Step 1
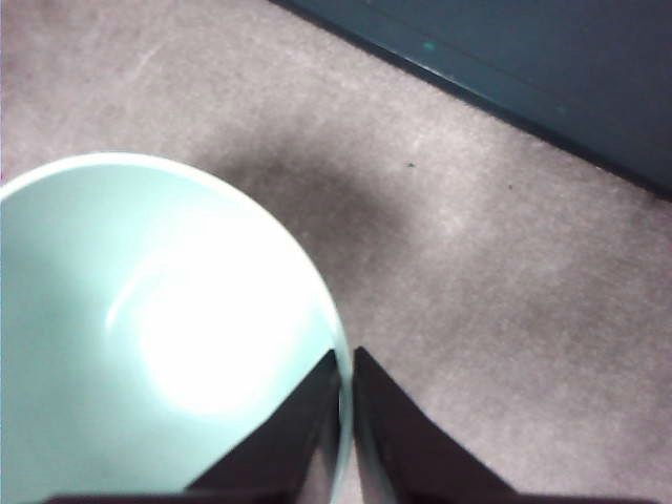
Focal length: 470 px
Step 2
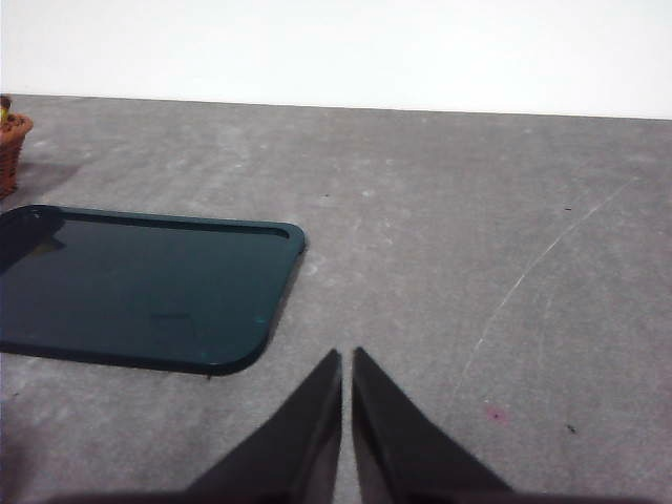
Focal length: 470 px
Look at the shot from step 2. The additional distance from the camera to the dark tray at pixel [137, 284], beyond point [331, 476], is 23.7 cm.
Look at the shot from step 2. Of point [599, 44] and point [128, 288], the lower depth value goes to point [128, 288].
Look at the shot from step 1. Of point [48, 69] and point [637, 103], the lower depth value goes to point [637, 103].
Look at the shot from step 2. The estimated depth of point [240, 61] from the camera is 67.6 cm.
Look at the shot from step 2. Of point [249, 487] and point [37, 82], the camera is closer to point [249, 487].
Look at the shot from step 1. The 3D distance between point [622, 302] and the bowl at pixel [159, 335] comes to 15.6 cm.
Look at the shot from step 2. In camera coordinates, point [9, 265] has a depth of 35.9 cm.
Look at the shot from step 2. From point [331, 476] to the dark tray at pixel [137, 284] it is 27.9 cm.
